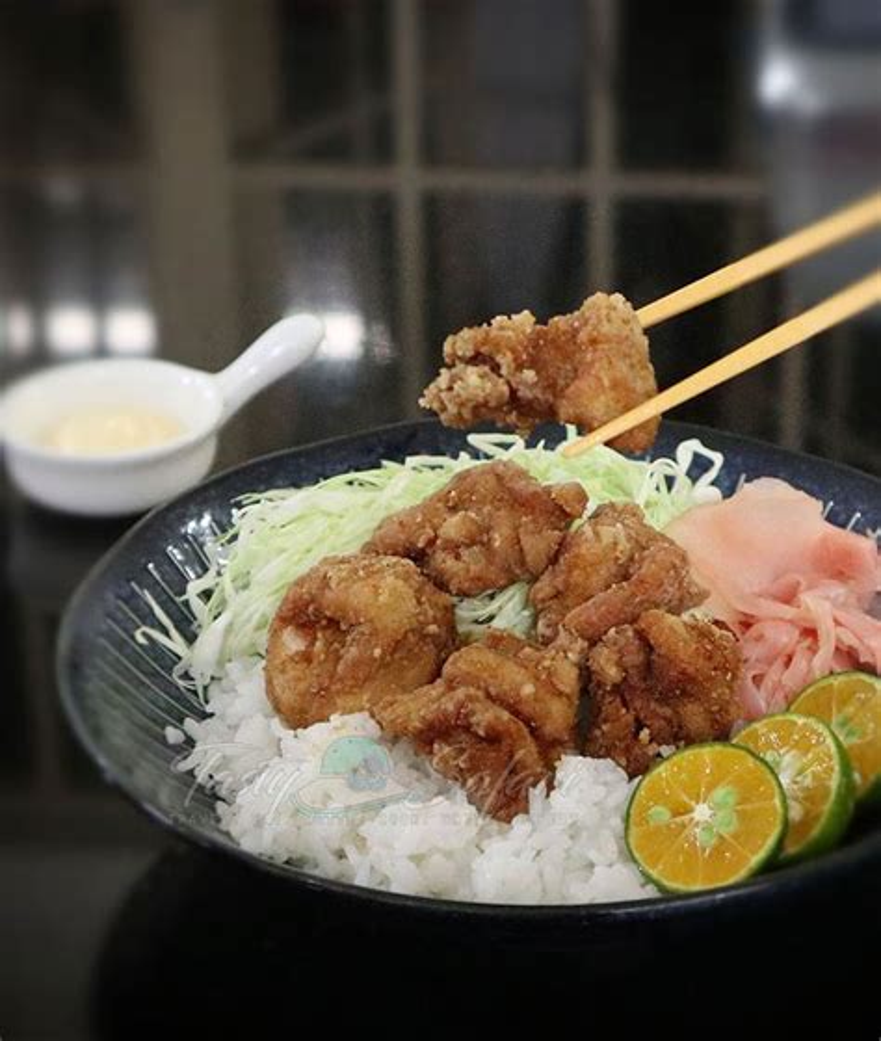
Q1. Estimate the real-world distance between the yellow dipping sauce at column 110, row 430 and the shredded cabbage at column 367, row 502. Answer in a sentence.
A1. The yellow dipping sauce at column 110, row 430 and the shredded cabbage at column 367, row 502 sit about 2.7 inches from each other.

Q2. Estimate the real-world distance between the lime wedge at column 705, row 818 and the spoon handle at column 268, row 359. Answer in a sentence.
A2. The lime wedge at column 705, row 818 and the spoon handle at column 268, row 359 sit about 8.4 inches from each other.

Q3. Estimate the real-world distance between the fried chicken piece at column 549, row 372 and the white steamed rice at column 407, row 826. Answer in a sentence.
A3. The fried chicken piece at column 549, row 372 and the white steamed rice at column 407, row 826 sit about 4.1 inches from each other.

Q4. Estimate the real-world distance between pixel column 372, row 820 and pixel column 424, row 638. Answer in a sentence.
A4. Pixel column 372, row 820 and pixel column 424, row 638 sit about 1.9 inches from each other.

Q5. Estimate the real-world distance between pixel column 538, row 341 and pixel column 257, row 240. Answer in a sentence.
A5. Pixel column 538, row 341 and pixel column 257, row 240 sit about 12.8 inches from each other.

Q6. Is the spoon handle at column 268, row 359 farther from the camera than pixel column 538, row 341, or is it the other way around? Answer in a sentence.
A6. In this photo, of the spoon handle at column 268, row 359 and pixel column 538, row 341, the more distant one is the spoon handle at column 268, row 359.

